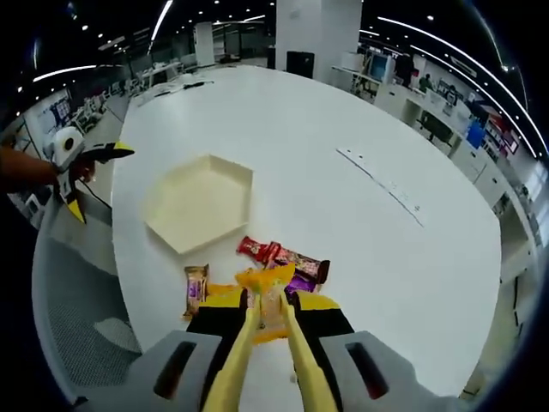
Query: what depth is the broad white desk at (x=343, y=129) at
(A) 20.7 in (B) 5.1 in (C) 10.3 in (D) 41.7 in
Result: A
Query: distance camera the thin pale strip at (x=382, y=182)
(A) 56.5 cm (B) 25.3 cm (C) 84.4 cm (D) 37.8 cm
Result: D
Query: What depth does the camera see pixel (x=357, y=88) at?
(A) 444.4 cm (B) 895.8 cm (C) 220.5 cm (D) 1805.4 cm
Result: C
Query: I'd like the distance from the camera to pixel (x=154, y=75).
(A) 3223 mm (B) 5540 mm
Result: A
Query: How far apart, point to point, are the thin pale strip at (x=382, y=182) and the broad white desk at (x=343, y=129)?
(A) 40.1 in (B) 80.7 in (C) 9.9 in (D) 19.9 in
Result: C
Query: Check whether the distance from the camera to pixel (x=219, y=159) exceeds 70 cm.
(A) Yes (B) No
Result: B
